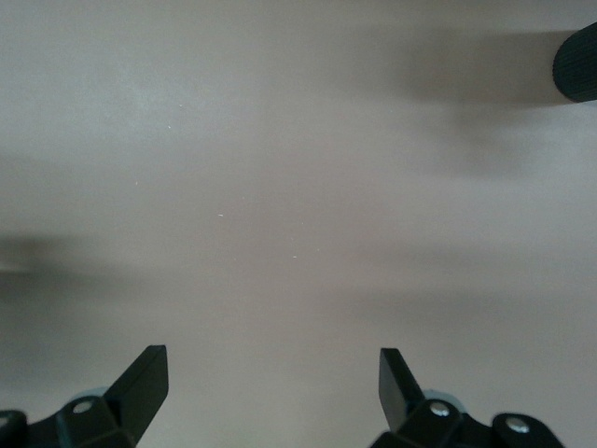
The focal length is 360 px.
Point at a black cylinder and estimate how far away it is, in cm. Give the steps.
Pixel: (575, 63)
Edge pixels: (574, 33), (574, 101)
Apparent size = 101 - 33 = 68 px
True size: about 8.5 cm
Distance = focal length * true size / apparent size = 360 * 8.5 / 68 = 45.0 cm
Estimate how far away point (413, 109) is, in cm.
50.9
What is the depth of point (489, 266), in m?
0.550
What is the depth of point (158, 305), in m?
0.564
